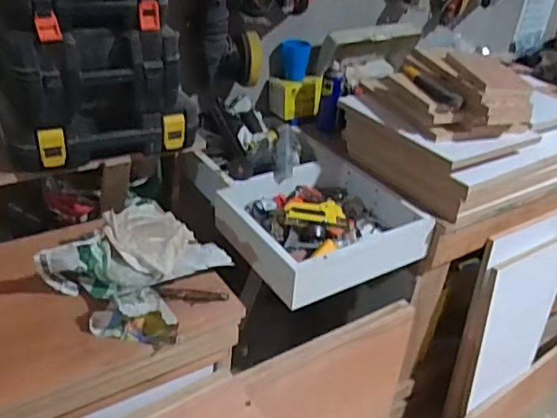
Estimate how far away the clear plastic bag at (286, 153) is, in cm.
146.1
